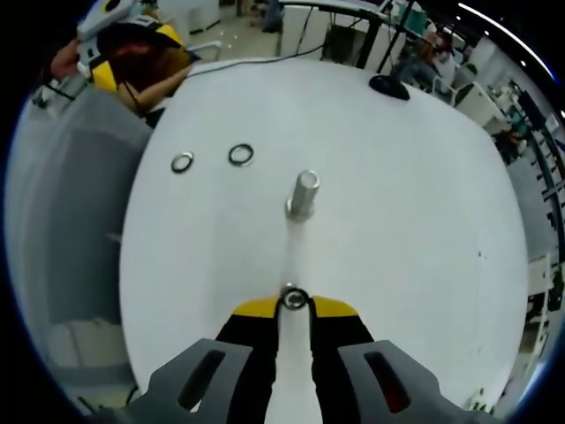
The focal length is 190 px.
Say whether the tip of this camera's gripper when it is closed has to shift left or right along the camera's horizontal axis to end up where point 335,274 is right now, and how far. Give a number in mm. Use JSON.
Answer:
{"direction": "right", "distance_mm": 46}

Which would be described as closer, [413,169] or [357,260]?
[357,260]

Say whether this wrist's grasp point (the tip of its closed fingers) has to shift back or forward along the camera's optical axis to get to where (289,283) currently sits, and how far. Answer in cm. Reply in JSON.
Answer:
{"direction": "forward", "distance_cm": 5.7}

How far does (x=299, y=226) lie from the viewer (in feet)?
0.665

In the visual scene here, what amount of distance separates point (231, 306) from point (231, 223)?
8.9 centimetres

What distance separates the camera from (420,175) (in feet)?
0.809

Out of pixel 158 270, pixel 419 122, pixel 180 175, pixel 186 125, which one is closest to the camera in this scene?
pixel 158 270

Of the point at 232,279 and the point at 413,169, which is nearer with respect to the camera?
the point at 232,279

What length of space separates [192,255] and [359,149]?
259 millimetres

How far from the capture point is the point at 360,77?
0.334 meters

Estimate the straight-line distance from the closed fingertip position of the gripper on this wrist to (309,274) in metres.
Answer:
0.064

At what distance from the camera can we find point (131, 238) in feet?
0.589

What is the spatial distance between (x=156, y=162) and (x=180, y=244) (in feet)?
0.441

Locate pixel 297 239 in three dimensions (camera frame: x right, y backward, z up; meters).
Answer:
(0.009, -0.198, -0.025)

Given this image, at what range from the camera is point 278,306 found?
98 mm

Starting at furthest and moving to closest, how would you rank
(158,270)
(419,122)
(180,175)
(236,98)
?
1. (419,122)
2. (236,98)
3. (180,175)
4. (158,270)

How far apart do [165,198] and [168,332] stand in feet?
0.541

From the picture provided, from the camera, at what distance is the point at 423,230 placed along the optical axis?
0.215 metres

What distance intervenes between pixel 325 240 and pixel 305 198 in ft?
0.203

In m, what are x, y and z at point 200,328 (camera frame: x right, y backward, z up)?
(-0.094, -0.157, -0.119)

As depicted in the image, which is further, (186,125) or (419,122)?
(419,122)

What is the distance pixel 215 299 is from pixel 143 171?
0.211 meters

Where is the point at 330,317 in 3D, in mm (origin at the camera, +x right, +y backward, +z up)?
(21, -81, -50)

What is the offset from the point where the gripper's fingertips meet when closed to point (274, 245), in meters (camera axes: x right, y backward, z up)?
(-0.019, -0.069, 0.031)

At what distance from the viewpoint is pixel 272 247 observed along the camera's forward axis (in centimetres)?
19.3

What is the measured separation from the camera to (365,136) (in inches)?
10.19

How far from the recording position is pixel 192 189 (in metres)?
0.207
